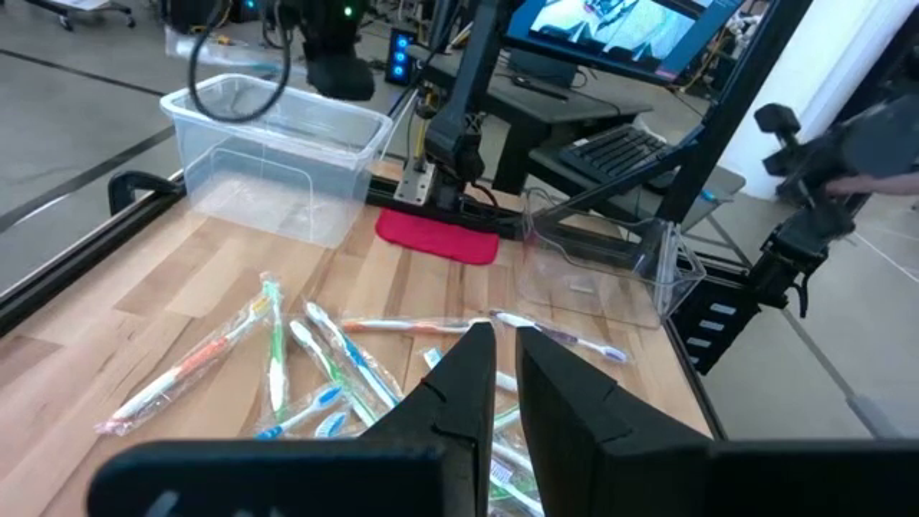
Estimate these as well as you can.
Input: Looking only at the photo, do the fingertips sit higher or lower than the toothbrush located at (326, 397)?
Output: higher
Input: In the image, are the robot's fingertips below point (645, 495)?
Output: no
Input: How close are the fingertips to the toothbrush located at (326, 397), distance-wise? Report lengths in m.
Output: 0.368 m
